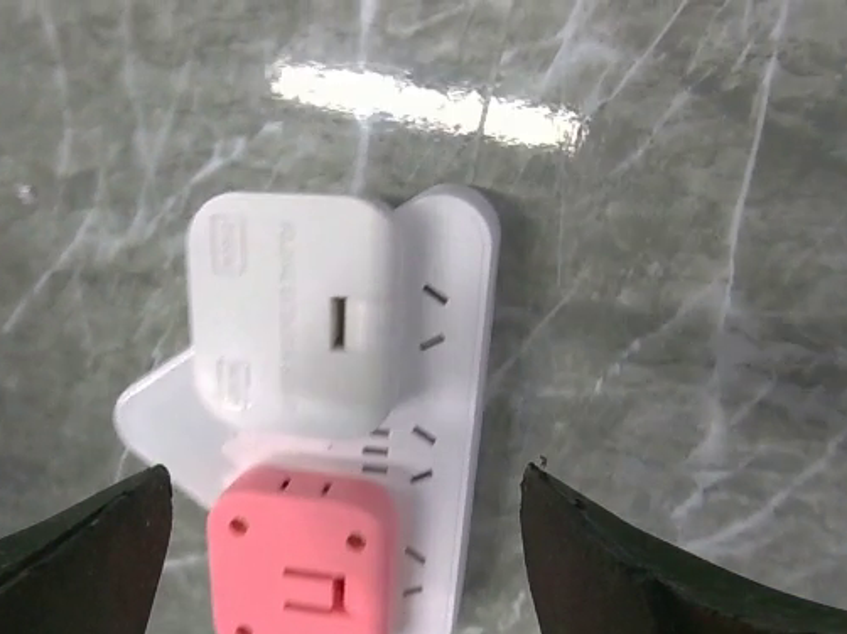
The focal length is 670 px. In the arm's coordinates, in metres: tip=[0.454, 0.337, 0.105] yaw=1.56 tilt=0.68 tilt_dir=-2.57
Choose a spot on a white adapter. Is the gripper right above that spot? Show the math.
White adapter: at (294, 274)
Going straight down, the gripper lands at: (419, 415)
Gap right in the image ~ -0.026 m
Gap up in the image ~ 0.042 m
Image right, in the arm's axes = (cos(yaw), sin(yaw)) = (cos(1.56), sin(1.56)) = (0.011, 1.000)
Image up, in the arm's axes = (-sin(yaw), cos(yaw)) = (-1.000, 0.011)
Move = gap right * image right + gap up * image up = -0.026 * (0.011, 1.000) + 0.042 * (-1.000, 0.011) = (-0.042, -0.026) m
Target = tip + move = (0.454, 0.337) + (-0.042, -0.026) = (0.412, 0.311) m
Length of the move = sqrt((-0.042)**2 + (-0.026)**2) = 0.049 m
Lined up (within 0.02 m)? 0.049 >= 0.02, so no
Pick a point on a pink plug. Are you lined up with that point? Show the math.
Pink plug: at (302, 540)
Going straight down, the gripper lands at: (419, 415)
Gap right in the image ~ -0.028 m
Gap up in the image ~ -0.036 m
Image right, in the arm's axes = (cos(yaw), sin(yaw)) = (cos(1.56), sin(1.56)) = (0.011, 1.000)
Image up, in the arm's axes = (-sin(yaw), cos(yaw)) = (-1.000, 0.011)
Move = gap right * image right + gap up * image up = -0.028 * (0.011, 1.000) + (-0.036) * (-1.000, 0.011) = (0.036, -0.028) m
Target = tip + move = (0.454, 0.337) + (0.036, -0.028) = (0.490, 0.309) m
Length of the move = sqrt(0.036**2 + (-0.028)**2) = 0.046 m
Lined up (within 0.02 m)? 0.046 >= 0.02, so no
